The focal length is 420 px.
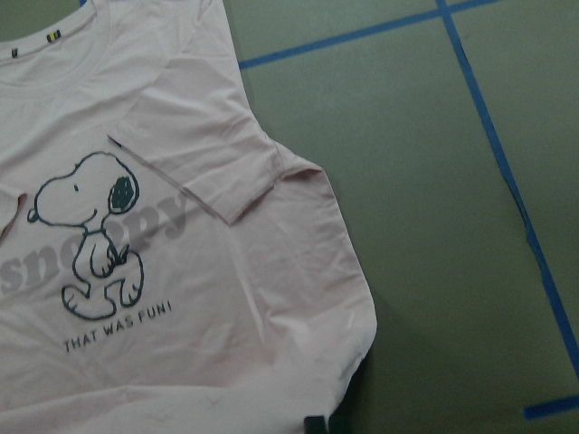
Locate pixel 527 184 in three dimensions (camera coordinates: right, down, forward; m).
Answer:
(0.228, -0.030, 0.403)

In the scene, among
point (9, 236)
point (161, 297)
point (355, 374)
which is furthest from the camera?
point (9, 236)

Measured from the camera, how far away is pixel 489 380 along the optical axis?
36.6cm

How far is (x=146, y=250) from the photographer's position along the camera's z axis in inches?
16.49

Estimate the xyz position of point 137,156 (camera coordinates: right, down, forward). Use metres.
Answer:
(-0.163, -0.062, 0.444)

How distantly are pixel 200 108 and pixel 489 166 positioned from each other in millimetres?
303

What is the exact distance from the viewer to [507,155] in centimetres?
41.1

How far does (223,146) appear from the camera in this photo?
439 mm

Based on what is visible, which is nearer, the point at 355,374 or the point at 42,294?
the point at 355,374

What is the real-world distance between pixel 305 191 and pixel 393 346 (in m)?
0.169

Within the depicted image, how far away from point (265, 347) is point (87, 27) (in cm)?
41.8

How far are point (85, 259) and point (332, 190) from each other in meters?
0.258

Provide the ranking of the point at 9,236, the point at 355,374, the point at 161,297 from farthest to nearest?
the point at 9,236, the point at 161,297, the point at 355,374

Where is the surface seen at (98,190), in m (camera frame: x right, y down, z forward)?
(-0.202, -0.027, 0.438)

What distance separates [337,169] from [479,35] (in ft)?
0.694

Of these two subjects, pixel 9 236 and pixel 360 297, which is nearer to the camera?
pixel 360 297

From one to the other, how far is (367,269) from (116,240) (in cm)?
25.3

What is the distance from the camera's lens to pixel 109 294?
1.348 ft

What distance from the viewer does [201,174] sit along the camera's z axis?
434 mm

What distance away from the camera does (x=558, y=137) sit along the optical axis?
411 mm

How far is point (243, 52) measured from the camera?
0.463 meters

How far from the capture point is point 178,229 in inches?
16.60

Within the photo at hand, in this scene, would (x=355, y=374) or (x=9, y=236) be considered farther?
(x=9, y=236)
